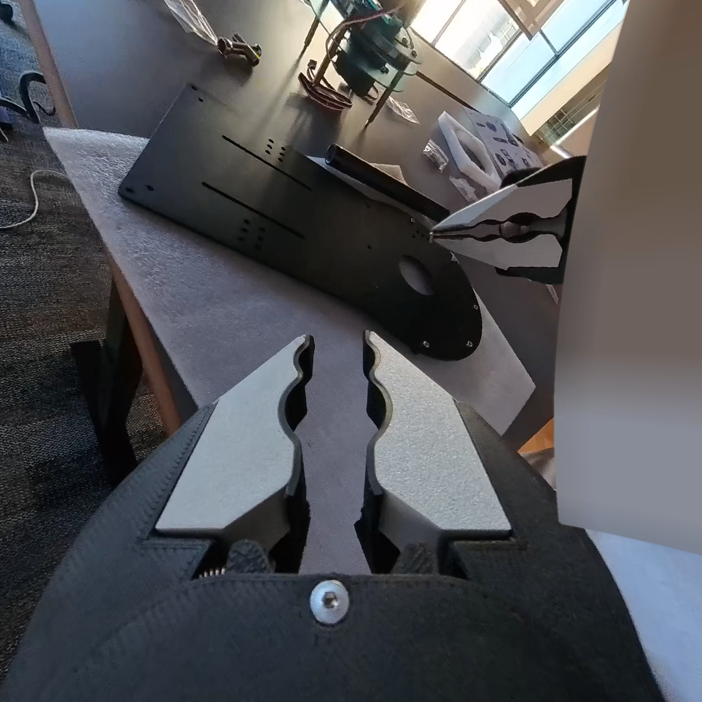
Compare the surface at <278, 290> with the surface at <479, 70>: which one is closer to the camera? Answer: The surface at <278, 290>.
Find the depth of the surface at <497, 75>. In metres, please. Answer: 5.151 m.
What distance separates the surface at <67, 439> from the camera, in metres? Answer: 0.913 m.
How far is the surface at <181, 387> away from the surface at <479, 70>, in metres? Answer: 6.427 m.
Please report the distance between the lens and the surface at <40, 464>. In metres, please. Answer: 0.857 m.
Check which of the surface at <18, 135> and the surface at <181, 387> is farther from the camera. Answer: The surface at <18, 135>.
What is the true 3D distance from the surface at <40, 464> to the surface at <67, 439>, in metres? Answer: 0.082 m.
